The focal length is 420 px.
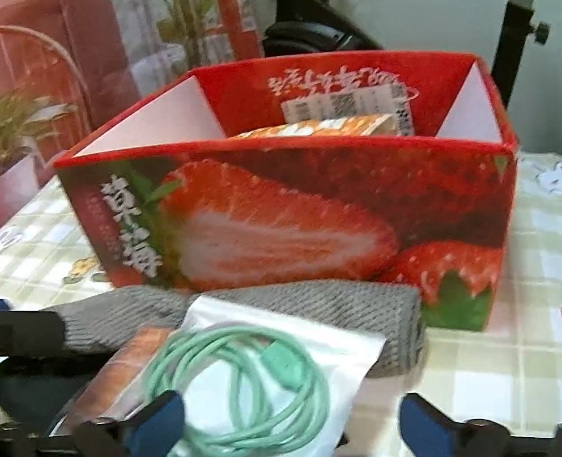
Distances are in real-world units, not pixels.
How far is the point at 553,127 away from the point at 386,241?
1.179 meters

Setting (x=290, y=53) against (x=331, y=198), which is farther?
(x=290, y=53)

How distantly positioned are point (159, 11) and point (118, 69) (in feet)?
0.532

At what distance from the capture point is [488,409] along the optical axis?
0.655 feet

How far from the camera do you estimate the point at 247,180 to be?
0.778ft

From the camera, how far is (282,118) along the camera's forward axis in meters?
0.450

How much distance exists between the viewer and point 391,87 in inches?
15.37

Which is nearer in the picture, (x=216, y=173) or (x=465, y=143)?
(x=465, y=143)

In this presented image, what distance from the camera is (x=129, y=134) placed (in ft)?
1.179

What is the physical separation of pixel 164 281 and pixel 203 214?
87mm

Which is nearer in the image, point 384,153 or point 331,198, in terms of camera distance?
point 384,153

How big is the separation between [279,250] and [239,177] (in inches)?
2.09

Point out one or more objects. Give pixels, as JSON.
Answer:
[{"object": "cable pouch", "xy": [256, 386]}]

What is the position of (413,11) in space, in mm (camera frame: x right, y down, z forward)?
(386, -672, 1121)

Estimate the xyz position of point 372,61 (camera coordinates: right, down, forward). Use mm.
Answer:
(86, -165, 384)

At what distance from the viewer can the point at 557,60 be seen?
0.952 meters

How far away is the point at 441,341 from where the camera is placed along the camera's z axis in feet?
0.810

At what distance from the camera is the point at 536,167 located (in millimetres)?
416
